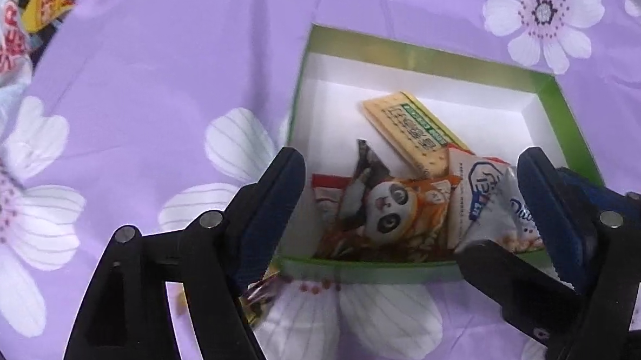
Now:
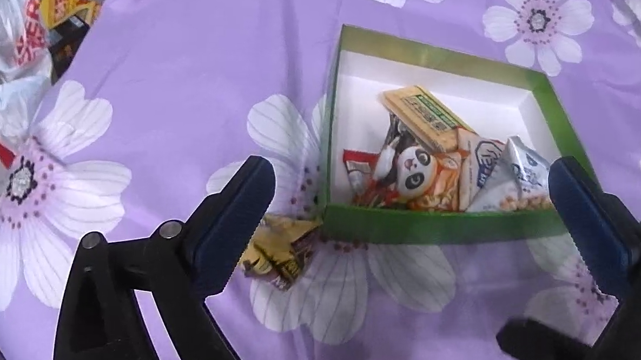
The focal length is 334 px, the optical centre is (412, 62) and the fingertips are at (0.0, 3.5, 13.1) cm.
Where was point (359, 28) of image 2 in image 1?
[333, 29]
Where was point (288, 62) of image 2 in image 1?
[253, 70]
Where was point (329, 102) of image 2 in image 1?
[289, 122]
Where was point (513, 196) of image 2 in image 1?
[511, 235]
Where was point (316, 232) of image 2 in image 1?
[274, 278]
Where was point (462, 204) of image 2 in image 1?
[450, 242]
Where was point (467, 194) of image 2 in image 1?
[457, 229]
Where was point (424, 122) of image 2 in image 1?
[409, 140]
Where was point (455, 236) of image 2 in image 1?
[444, 276]
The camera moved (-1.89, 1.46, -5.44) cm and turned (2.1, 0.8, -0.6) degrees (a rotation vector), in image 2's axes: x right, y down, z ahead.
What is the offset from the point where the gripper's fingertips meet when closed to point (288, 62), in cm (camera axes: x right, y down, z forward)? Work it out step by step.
Same point in image 1: (253, 70)
Lens distortion: too large to triangulate
Depth by eye ~ 34.2 cm
Right of the camera ~ -13.4 cm
Down from the camera ~ 0.1 cm
From the fingertips = (right, down, depth) - fingertips = (-13.4, 0.1, 34.2) - (0.0, 3.5, 13.1) = (-13.4, -3.4, 21.1) cm
Between the fingers? no
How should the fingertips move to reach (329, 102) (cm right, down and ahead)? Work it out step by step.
Same point in image 1: (289, 122)
Lens distortion: too large to triangulate
Depth by eye ~ 26.2 cm
Right of the camera ~ -6.7 cm
Down from the camera ~ 3.2 cm
From the fingertips = (right, down, depth) - fingertips = (-6.7, 3.2, 26.2) - (0.0, 3.5, 13.1) = (-6.7, -0.3, 13.1) cm
Between the fingers? no
